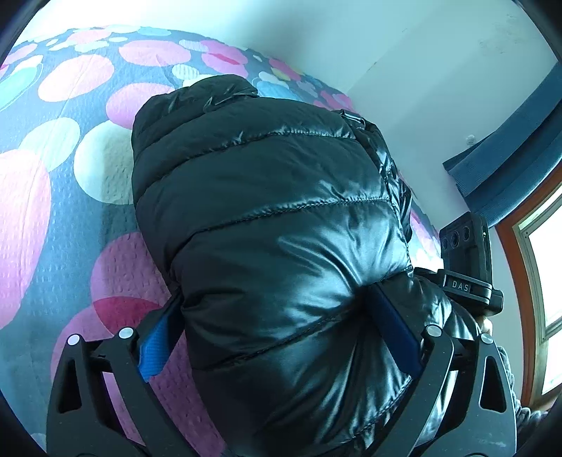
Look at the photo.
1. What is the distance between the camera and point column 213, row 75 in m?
0.298m.
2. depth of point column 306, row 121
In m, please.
Roughly 0.114m.
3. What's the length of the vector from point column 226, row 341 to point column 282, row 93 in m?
My estimate is 0.476m.
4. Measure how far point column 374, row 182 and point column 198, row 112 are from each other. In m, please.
About 0.117m apart.
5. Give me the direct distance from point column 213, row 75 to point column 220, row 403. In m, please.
The distance is about 0.424m.
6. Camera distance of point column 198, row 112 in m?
Approximately 0.117m.
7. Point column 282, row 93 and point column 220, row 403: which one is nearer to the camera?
Should be point column 220, row 403.
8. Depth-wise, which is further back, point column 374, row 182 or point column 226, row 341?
That's point column 374, row 182.
